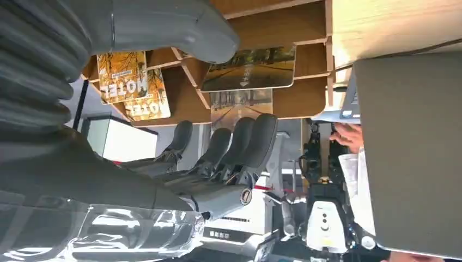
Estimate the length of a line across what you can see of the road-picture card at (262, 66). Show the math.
Actual span ≈ 5.3 cm
Endpoints: (208, 70), (294, 65)
Span in pixels = √((294 - 208)² + (70 - 65)²) = 86 px
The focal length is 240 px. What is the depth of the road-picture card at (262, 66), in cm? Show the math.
Distance = focal length · actual span / span in pixels = 240 · 5.3 / 86 = 14.8 cm
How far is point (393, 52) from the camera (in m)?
0.316
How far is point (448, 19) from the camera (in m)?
0.255
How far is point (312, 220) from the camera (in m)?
1.776
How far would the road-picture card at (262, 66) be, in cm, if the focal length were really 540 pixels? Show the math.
Distance = focal length · actual span / span in pixels = 540 · 5.3 / 86 = 33.3 cm
